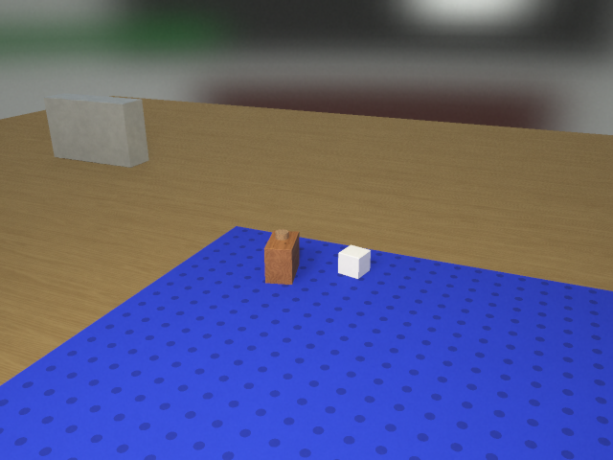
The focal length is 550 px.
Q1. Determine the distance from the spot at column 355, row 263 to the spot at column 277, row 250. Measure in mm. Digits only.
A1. 129

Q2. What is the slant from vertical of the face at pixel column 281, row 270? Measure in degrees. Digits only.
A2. 0

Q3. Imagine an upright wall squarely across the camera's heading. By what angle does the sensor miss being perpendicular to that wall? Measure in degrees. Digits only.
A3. 67

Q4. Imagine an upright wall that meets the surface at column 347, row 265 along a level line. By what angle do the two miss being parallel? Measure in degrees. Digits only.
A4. 0

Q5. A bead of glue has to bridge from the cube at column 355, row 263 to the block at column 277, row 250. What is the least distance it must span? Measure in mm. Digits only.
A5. 69

